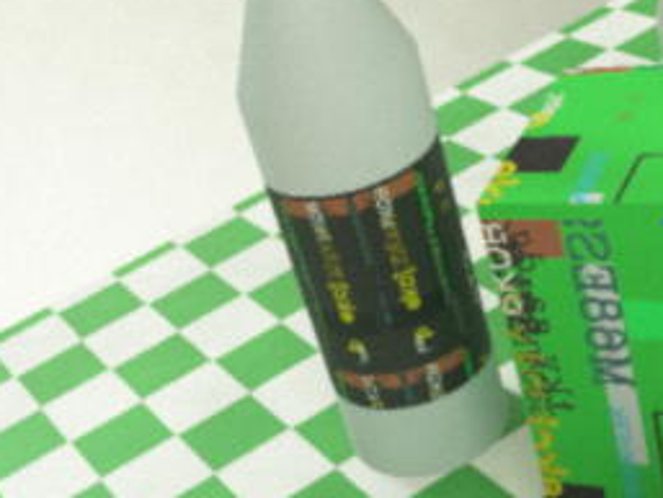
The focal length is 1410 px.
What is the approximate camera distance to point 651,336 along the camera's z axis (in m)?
0.501

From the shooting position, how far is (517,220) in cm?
49.8

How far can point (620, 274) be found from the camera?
1.614 feet

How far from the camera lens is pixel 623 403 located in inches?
20.65

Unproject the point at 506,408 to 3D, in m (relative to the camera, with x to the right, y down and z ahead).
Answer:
(0.081, 0.074, 0.653)

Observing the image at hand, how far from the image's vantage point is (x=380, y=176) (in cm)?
56.0

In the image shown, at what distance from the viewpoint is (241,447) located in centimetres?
69.0

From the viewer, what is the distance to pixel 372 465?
2.119 ft

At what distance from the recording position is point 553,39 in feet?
3.264

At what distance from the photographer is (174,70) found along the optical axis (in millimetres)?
2877

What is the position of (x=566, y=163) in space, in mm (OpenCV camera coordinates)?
(83, -30, 506)
